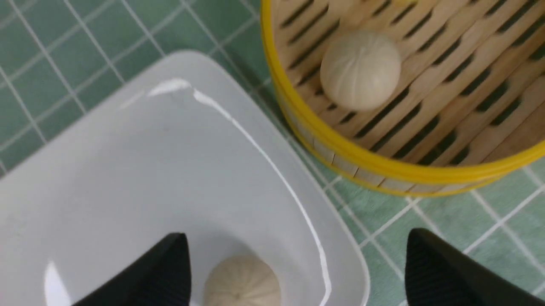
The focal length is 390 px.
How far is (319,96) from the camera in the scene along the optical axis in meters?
0.271

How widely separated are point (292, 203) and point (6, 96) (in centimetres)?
26.7

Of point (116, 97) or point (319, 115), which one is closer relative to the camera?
point (319, 115)

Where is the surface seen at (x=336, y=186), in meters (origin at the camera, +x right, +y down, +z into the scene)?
(0.042, 0.020, 0.293)

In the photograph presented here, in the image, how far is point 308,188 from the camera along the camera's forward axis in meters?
0.277

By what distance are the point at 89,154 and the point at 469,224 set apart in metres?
0.295

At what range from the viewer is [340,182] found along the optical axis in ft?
0.964

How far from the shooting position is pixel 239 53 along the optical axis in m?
0.322

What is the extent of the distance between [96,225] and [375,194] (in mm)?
215

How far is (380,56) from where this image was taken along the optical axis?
24.5 cm

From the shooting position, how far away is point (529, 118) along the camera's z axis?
0.256 m

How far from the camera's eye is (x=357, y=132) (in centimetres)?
26.6

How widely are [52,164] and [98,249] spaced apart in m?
0.079

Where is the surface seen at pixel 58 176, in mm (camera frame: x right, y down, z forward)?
(-177, 13, 309)

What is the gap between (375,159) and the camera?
0.225m

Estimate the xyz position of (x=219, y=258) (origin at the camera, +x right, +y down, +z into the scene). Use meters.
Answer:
(-0.045, 0.073, 0.285)

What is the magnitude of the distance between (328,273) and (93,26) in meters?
0.289

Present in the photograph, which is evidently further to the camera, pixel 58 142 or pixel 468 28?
pixel 58 142

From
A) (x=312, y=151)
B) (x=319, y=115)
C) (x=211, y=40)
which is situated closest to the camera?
(x=319, y=115)

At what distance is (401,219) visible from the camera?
0.285 meters

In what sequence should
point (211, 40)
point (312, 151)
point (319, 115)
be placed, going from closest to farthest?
point (319, 115), point (312, 151), point (211, 40)

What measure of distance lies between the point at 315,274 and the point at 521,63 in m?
0.206
